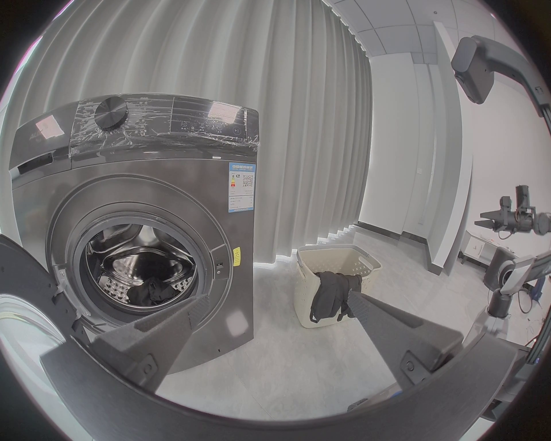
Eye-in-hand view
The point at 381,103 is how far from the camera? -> about 158.1 centimetres
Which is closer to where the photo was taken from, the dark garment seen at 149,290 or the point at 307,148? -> the dark garment seen at 149,290
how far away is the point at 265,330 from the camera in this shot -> about 60.8 centimetres
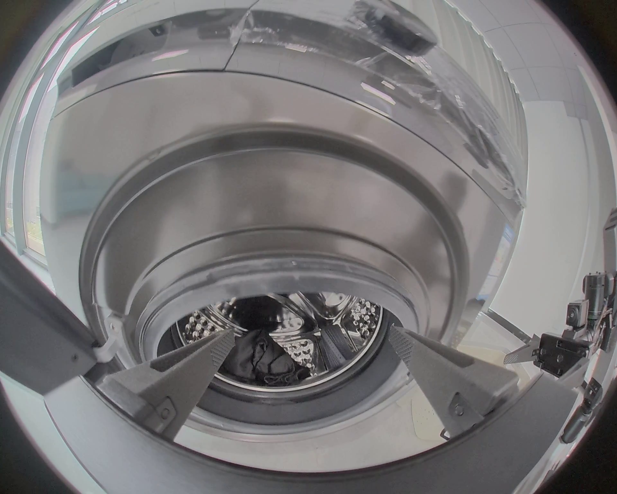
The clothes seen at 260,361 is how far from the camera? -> about 34.3 centimetres
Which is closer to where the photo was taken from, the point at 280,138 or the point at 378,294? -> the point at 280,138
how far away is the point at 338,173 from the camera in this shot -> about 8.5 centimetres
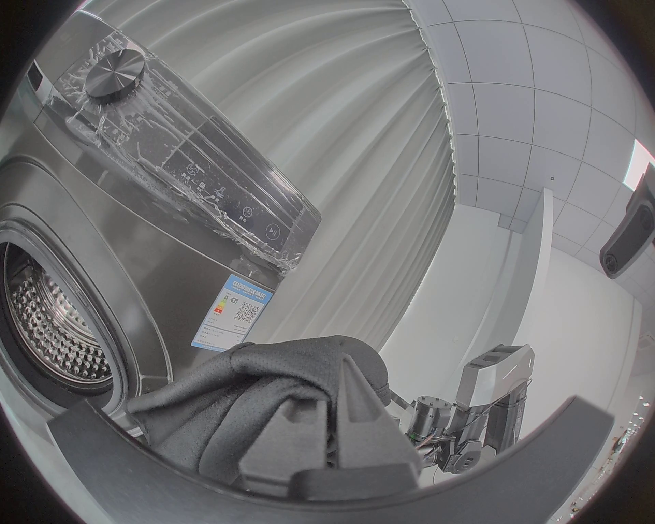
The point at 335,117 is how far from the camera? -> about 59.6 centimetres
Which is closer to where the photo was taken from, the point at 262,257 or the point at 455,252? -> the point at 262,257
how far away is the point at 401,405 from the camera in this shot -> about 168.0 centimetres
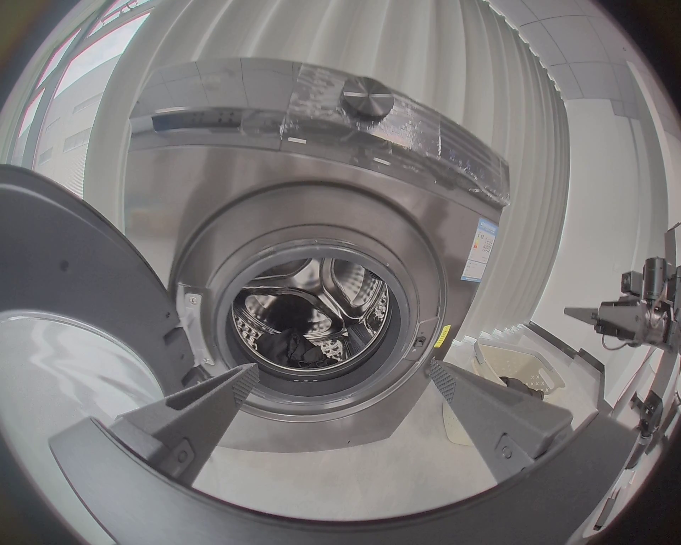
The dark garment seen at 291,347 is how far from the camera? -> about 48.2 centimetres
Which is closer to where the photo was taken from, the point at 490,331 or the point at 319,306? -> the point at 319,306
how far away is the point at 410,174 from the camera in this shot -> about 20.0 centimetres
